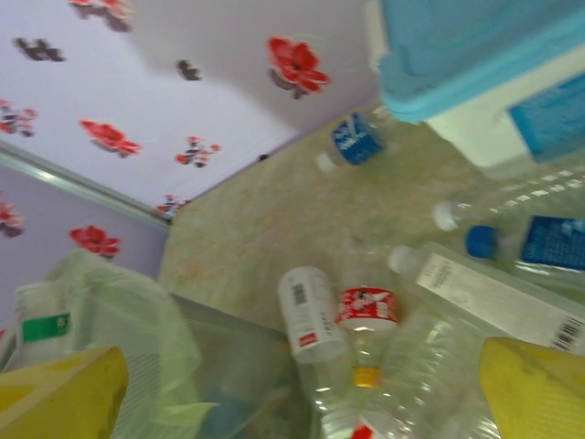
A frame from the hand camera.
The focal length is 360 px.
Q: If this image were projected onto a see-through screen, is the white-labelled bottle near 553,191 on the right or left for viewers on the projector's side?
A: right
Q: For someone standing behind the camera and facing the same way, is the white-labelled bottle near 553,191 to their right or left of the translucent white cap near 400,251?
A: right
